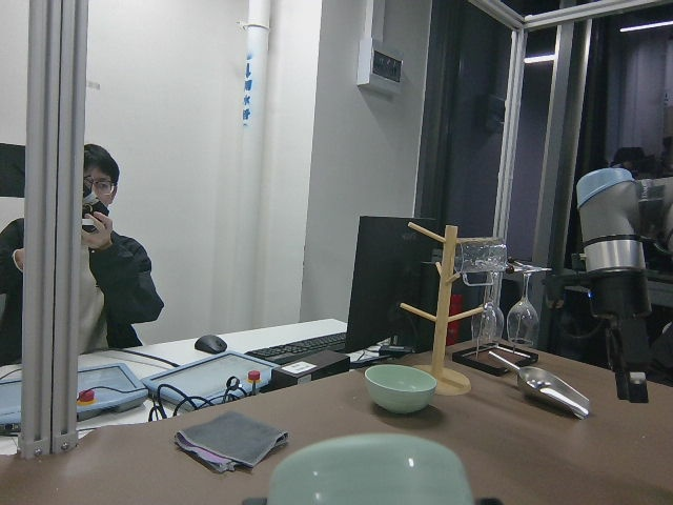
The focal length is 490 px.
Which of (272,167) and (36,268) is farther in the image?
(272,167)

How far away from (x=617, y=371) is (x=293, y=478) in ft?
2.030

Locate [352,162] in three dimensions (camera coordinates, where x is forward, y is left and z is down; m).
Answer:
(2.803, -0.090, -0.532)

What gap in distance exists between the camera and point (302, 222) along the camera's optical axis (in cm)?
261.9

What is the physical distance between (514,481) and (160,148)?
2.470m

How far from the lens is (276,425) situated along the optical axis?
797mm

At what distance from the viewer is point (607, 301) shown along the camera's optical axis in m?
0.647

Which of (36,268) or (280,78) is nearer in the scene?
(36,268)

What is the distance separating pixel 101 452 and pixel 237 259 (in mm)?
2157

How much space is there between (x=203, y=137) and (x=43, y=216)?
2.315m

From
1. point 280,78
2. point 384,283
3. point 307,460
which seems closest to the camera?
point 307,460

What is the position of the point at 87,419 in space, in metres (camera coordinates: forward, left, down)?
(0.982, 0.501, 0.330)

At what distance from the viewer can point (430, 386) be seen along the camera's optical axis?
911 mm

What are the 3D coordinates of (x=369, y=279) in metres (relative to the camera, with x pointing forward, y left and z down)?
(1.153, -0.077, 0.057)

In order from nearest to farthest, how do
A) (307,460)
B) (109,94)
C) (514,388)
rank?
(307,460), (514,388), (109,94)

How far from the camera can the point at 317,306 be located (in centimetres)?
273.5

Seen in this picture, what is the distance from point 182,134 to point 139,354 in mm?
1694

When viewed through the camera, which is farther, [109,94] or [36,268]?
[109,94]

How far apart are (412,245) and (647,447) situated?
70.4 centimetres

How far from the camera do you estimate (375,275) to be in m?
1.176

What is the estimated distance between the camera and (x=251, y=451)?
698 mm

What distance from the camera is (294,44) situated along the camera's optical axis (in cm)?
261.3

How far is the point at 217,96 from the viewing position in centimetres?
282.8
